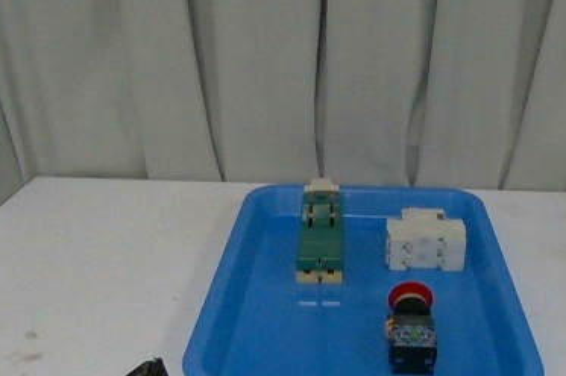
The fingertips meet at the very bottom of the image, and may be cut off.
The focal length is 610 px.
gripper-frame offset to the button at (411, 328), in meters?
Right: 0.039 m, then down: 0.227 m, then forward: 0.298 m.
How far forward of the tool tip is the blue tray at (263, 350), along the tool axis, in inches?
12.2 in.
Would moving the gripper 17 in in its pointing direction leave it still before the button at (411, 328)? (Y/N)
N.
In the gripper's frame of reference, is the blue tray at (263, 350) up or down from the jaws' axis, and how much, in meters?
Down: 0.259 m.
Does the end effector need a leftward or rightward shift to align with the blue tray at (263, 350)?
Left.
